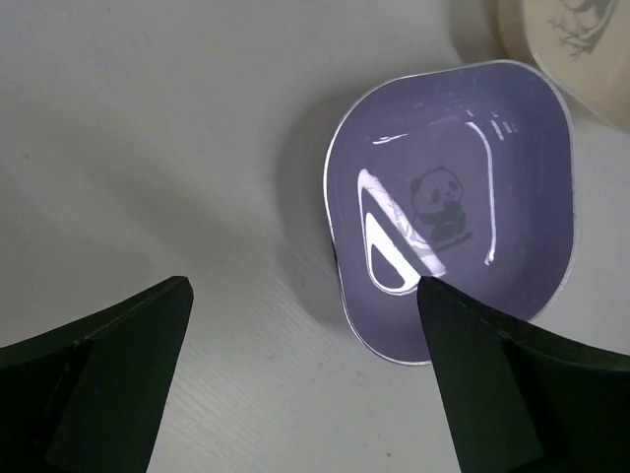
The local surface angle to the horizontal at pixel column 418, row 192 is 1°.
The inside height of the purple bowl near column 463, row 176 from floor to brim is 1.2 in.
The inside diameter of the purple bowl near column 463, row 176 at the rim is 5.9 in.
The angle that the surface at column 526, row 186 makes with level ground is 49°.
